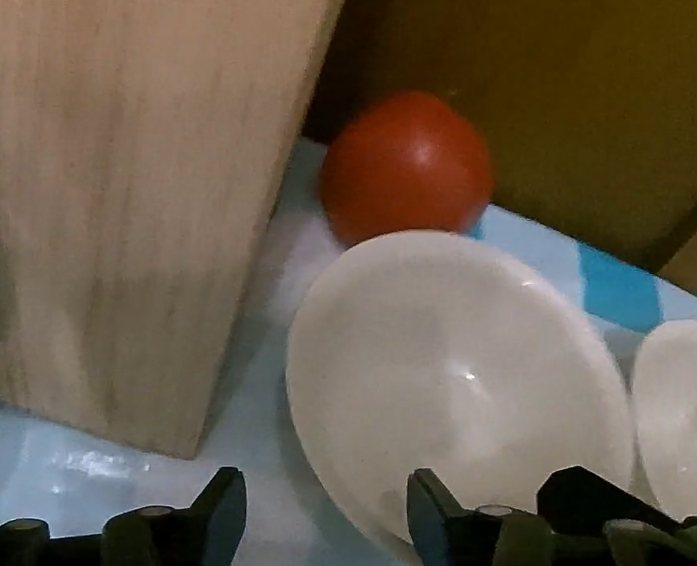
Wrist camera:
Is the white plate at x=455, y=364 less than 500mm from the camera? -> Yes.
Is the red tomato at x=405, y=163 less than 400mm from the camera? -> Yes.
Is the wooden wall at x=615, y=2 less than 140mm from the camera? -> No.
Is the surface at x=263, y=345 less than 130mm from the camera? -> No.
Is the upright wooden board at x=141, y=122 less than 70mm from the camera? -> No.
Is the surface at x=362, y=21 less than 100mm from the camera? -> No.
